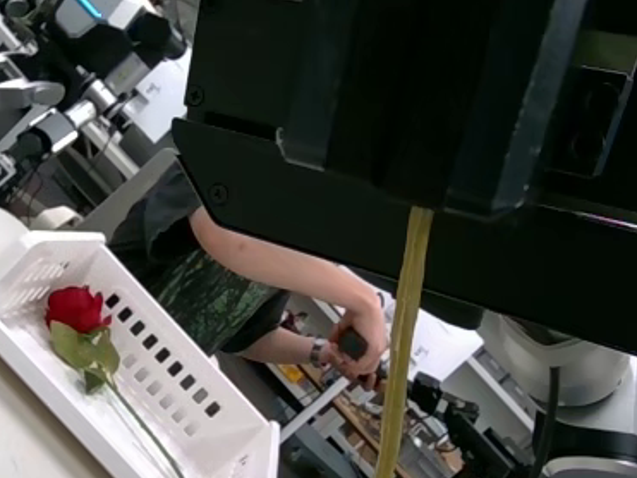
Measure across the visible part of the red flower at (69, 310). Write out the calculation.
Real size ≈ 6.7 cm
Endpoints: (47, 310), (102, 310)
Apparent size = 102 - 47 = 55 px
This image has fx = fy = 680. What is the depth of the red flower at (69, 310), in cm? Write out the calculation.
Depth = focal length * real size / apparent size = 680 * 6.7 / 55 = 82.8 cm
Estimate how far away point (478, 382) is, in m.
5.513
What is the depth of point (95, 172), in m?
3.510
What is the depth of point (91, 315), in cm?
82.3
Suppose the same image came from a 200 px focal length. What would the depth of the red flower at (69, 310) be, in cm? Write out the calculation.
Depth = focal length * real size / apparent size = 200 * 6.7 / 55 = 24.4 cm
